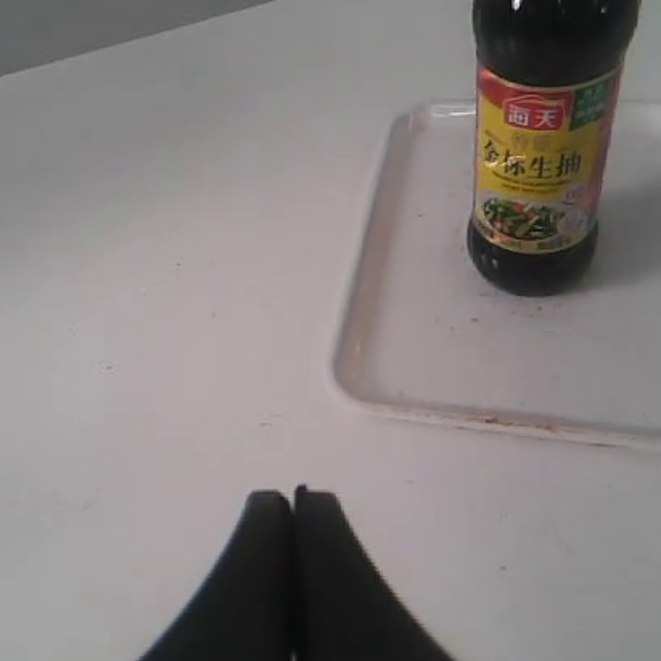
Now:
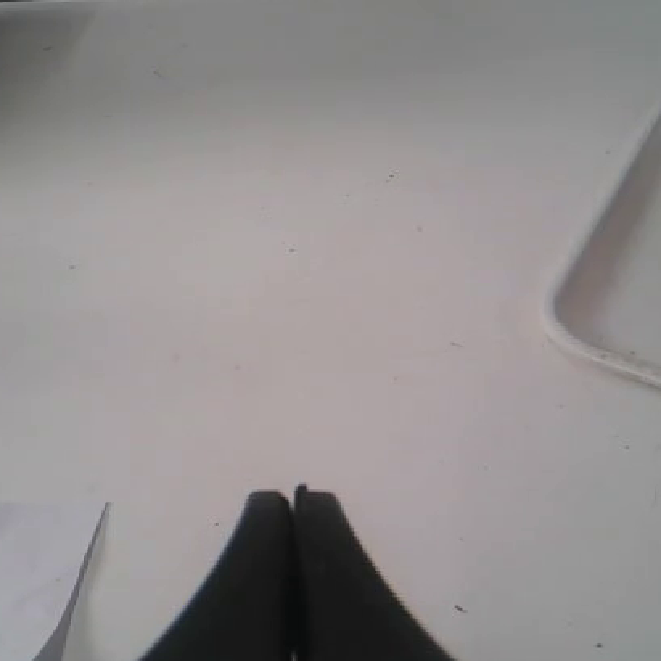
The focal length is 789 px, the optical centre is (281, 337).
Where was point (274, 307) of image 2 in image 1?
[106, 433]
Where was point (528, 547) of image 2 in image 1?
hidden
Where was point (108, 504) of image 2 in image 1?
out of view
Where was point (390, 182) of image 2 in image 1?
[178, 270]
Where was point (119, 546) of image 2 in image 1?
out of view
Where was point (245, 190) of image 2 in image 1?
[51, 312]
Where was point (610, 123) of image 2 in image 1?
[349, 160]
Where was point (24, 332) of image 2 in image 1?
out of view
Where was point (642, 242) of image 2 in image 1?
[392, 281]
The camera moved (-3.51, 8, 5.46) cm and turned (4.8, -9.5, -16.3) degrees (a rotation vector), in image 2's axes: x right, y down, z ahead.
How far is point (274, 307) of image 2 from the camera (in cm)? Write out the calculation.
Match in image 1: (106, 433)
Lens distortion: small
With the camera's turn undone = (106, 433) rotated by (-4.8, 9.5, 16.3) degrees = (208, 463)
Parallax in y = 463 − 307 = 156 px
Pixels from centre = 463 − 337 = 126 px
Depth = (focal length × move down − pixels from centre × move ahead) ÷ parallax = (789 × 8 − 126 × 5.46) ÷ 156 = (6312 − 687.96) ÷ 156 = 5624.04 ÷ 156 = 36.1 cm
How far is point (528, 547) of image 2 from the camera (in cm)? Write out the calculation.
Match in image 1: hidden, so can't triangulate
Depth ≈ 26.3 cm
